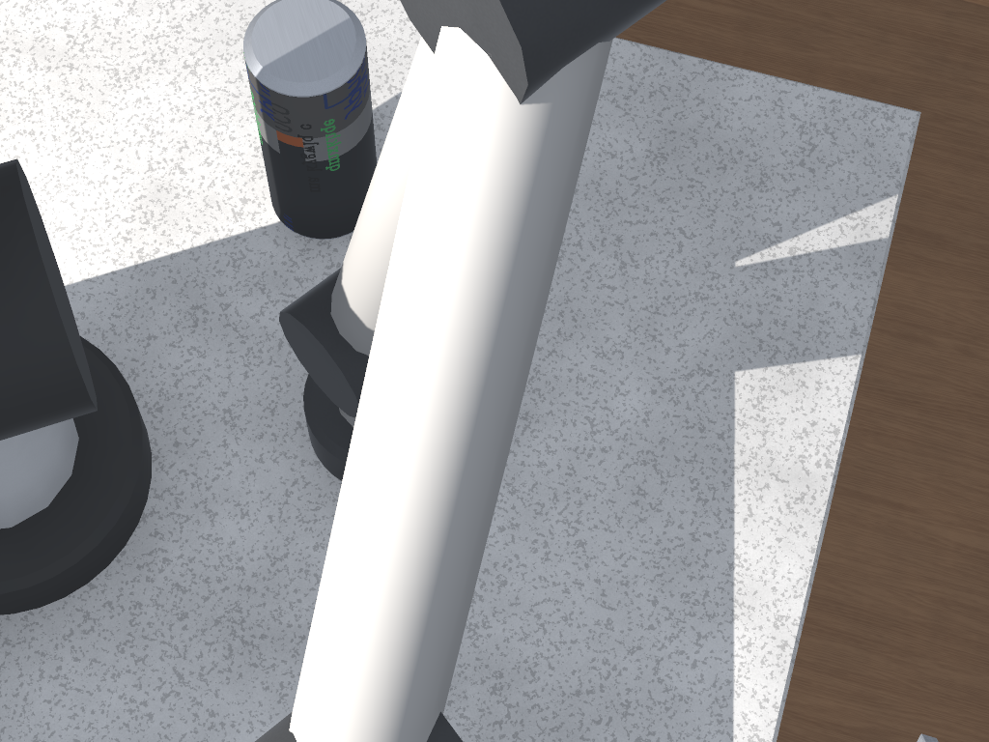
- far object the can near (313, 113) vs the point at (381, 213): The can near (313, 113)
- the point at (34, 470) depth from viewpoint: 31.8 in
- the can near (313, 113)–the point at (524, 414) distance: 6.9 in
- distance from camera to the point at (518, 180): 18.2 in
